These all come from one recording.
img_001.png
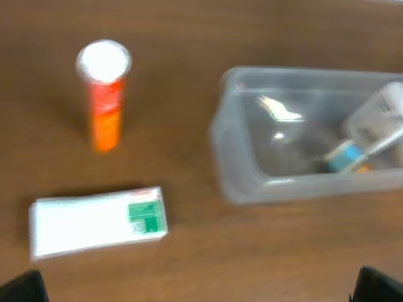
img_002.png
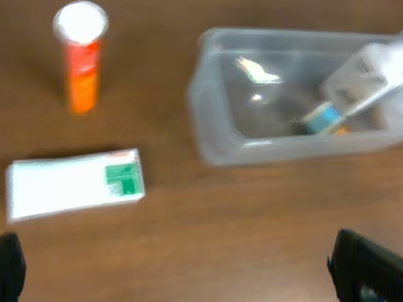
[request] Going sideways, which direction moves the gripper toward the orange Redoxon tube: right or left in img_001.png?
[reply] Left.
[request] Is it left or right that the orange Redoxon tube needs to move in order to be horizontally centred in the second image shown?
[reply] Right.
